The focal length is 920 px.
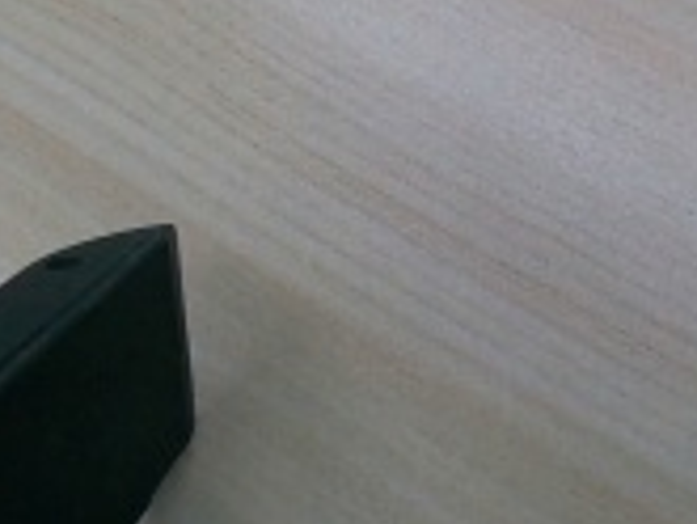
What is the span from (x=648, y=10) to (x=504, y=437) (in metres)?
0.060

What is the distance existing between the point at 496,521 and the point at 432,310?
0.024m

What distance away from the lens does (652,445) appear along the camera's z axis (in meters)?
0.097

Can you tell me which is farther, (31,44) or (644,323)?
(31,44)

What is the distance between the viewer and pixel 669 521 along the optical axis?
9.4 cm

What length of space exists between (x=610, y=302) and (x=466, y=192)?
0.022 m

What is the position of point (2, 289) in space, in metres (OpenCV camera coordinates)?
(-0.026, 0.002, 0.077)

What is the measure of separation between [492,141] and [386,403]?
0.035 meters

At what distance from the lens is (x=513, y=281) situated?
0.106 metres

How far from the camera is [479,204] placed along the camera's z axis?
0.363ft

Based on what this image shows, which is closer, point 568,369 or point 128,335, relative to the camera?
point 128,335

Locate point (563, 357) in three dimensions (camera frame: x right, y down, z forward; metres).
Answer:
(0.024, 0.011, 0.102)

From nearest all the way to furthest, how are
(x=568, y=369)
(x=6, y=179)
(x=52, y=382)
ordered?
(x=52, y=382) < (x=568, y=369) < (x=6, y=179)

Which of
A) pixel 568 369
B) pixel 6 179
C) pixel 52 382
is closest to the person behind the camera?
pixel 52 382

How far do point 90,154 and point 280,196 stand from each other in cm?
2.5

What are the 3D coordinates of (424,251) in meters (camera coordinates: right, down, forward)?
(0.009, -0.001, 0.110)

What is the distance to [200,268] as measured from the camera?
0.376 feet

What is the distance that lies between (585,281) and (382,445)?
0.096 ft

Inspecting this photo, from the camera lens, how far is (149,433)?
3.31 inches

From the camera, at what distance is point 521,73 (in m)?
0.116

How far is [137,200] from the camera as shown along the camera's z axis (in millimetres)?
119

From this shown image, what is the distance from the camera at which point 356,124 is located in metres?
0.118
